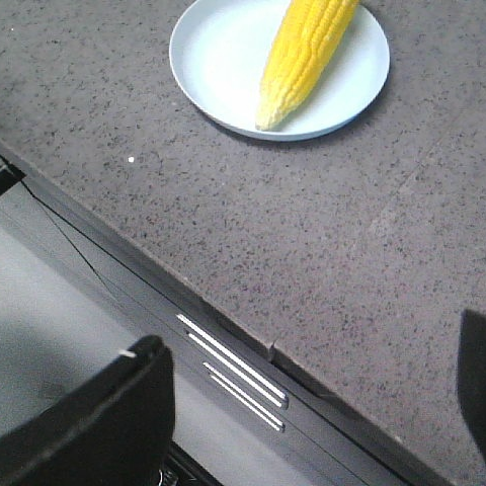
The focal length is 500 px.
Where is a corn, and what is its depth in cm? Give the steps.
Position in the image: (314, 25)
Edges: (271, 48), (322, 70)
Size in pixels = sqrt((322 - 271)^2 + (70 - 48)^2) = 56 px
True size: about 4.3 cm
Depth = focal length * true size / size in pixels = 500 * 4.3 / 56 = 38.4 cm
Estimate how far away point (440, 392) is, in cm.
31.5
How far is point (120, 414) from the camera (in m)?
0.09
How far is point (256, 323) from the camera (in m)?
0.33
